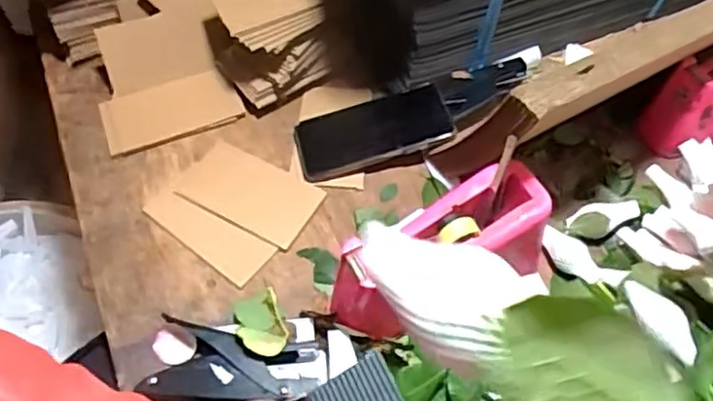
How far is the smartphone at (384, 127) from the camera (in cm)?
70.7
